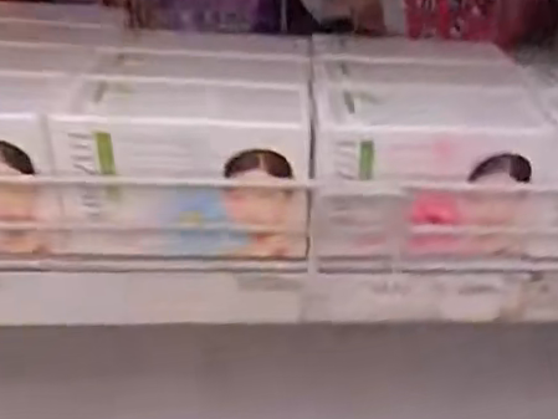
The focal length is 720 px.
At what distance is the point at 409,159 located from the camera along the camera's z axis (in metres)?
0.28

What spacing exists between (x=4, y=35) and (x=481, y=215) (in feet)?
0.73

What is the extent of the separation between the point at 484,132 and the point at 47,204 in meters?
0.17

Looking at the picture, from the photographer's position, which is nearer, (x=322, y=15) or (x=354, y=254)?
(x=354, y=254)

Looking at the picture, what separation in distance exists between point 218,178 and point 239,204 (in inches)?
0.54

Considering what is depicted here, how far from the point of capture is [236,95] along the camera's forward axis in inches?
11.16

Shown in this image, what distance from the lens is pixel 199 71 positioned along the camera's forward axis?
305 mm

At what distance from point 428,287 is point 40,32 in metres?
0.21

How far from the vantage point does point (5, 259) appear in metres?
0.29

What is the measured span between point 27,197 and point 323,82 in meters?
0.12

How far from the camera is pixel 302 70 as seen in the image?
0.31 m

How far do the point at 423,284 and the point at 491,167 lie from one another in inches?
2.20

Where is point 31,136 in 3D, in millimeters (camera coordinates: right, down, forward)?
(-85, -25, 267)

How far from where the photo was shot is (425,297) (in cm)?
29.5

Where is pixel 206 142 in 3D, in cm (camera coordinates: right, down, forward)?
(-2.5, -2.4, 26.8)

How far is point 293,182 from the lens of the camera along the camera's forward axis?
0.900 feet

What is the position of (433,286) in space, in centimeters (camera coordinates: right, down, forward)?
(6.5, 3.2, 29.5)

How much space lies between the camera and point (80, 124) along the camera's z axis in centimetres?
26.5

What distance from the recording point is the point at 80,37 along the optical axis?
345mm

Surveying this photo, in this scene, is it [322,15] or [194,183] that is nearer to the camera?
[194,183]
